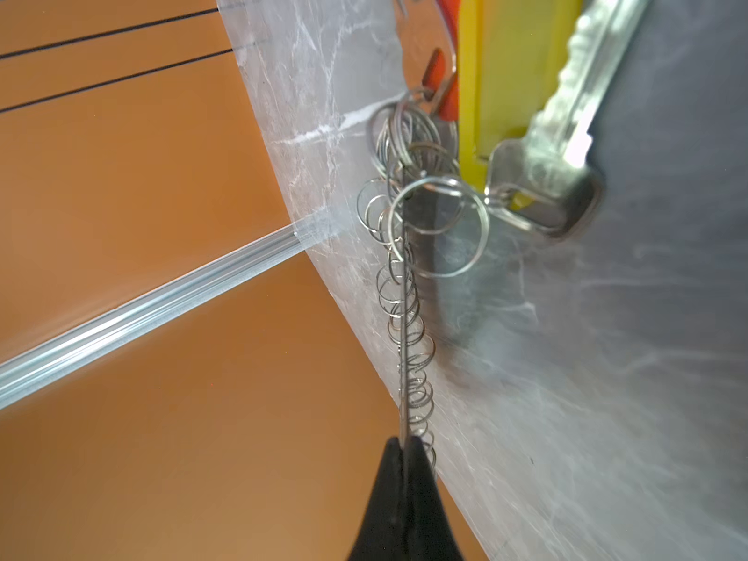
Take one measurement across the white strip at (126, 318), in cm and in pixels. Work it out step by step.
Physical size ≈ 5.7 cm
Edges: (120, 306), (136, 337)
Apparent size = √((136 − 120)² + (337 − 306)²) = 35 px
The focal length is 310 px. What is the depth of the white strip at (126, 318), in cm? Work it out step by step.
Distance = focal length × physical size ÷ apparent size = 310 × 5.7 ÷ 35 = 50.5 cm
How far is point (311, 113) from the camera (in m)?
0.198
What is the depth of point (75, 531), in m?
0.442
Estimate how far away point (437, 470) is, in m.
0.441
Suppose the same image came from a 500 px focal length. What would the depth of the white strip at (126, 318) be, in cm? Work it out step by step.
Distance = focal length × physical size ÷ apparent size = 500 × 5.7 ÷ 35 = 81.4 cm
